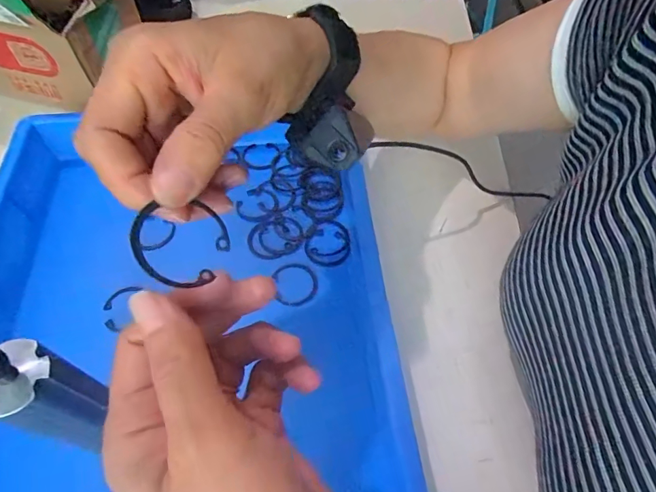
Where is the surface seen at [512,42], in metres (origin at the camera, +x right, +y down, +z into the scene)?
(0.128, -0.141, 0.305)

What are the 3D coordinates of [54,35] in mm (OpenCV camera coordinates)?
(-236, -181, 379)

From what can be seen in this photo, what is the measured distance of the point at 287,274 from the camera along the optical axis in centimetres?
34.4

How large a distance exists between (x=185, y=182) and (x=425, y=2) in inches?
22.51

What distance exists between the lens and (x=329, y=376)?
0.997 ft

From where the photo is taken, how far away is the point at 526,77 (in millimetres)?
294

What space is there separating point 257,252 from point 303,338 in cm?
8.1

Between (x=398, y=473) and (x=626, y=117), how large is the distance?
9.21 inches

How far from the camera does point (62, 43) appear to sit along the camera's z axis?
1.264 ft

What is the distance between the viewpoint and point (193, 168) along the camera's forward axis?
0.165m

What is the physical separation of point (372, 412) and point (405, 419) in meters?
0.022

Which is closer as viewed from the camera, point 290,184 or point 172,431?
point 172,431

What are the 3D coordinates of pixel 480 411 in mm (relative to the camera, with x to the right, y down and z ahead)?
(102, 110, 293)

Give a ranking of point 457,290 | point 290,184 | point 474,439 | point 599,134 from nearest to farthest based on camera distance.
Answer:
point 599,134
point 474,439
point 457,290
point 290,184

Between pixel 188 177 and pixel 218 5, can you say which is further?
pixel 218 5

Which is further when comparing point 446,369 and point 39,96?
point 39,96

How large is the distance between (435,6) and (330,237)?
0.434 metres

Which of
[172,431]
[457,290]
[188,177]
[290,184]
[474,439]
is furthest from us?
[290,184]

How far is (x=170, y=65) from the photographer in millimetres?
175

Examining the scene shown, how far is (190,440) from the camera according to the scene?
13.0 cm

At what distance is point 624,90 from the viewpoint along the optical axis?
0.727 ft

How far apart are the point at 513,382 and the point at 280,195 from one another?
0.767ft

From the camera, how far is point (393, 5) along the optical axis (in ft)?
1.967
